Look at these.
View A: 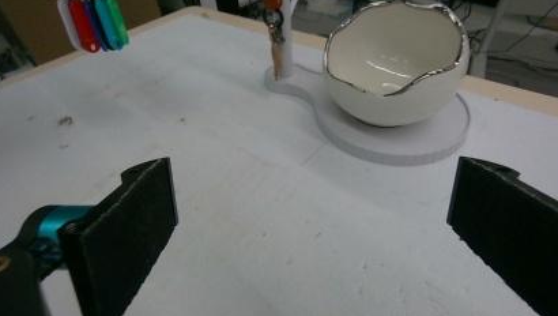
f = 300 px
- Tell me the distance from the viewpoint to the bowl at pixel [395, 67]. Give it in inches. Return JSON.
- {"answer_in": 13.2}
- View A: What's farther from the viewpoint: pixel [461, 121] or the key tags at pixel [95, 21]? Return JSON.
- {"answer": "pixel [461, 121]"}
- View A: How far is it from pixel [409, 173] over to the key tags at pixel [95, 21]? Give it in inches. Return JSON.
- {"answer_in": 12.5}
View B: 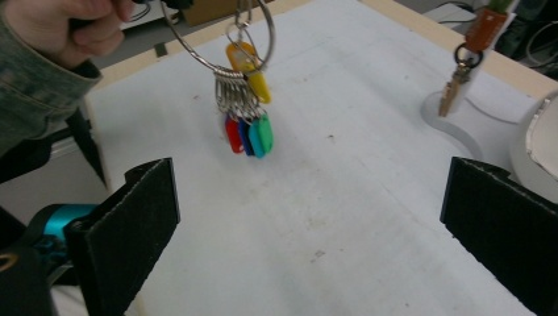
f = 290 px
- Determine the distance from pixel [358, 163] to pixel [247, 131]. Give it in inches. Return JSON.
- {"answer_in": 5.4}
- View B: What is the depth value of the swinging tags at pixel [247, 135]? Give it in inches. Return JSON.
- {"answer_in": 10.7}
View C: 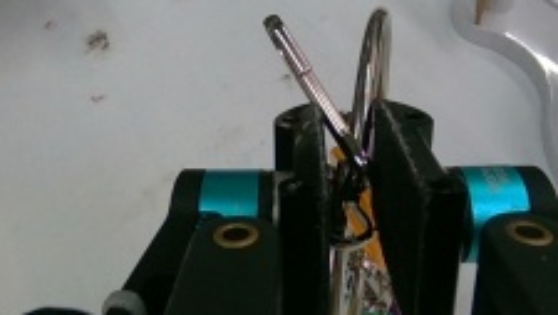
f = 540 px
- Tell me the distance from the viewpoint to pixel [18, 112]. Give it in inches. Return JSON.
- {"answer_in": 15.5}
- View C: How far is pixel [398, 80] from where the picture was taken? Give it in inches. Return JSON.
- {"answer_in": 13.7}
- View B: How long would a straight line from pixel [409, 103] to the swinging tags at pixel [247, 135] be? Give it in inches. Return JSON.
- {"answer_in": 9.1}
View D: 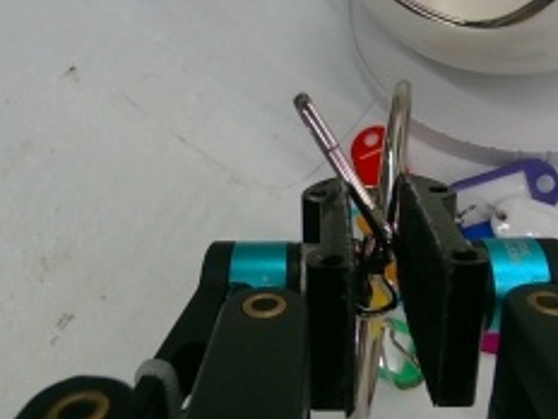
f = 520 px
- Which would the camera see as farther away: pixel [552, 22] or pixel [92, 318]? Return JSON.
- {"answer": "pixel [92, 318]"}
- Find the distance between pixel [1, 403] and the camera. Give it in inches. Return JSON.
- {"answer_in": 9.6}
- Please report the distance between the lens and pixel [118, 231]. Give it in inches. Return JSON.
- {"answer_in": 10.1}
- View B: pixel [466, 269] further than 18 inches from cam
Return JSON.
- {"answer": false}
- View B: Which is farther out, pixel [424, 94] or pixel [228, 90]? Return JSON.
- {"answer": "pixel [424, 94]"}
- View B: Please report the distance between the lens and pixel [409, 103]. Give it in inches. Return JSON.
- {"answer_in": 14.8}
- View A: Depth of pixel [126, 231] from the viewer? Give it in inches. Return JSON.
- {"answer_in": 2.7}
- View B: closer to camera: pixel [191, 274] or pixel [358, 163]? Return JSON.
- {"answer": "pixel [191, 274]"}
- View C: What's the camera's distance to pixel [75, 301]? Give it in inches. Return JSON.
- {"answer_in": 12.4}
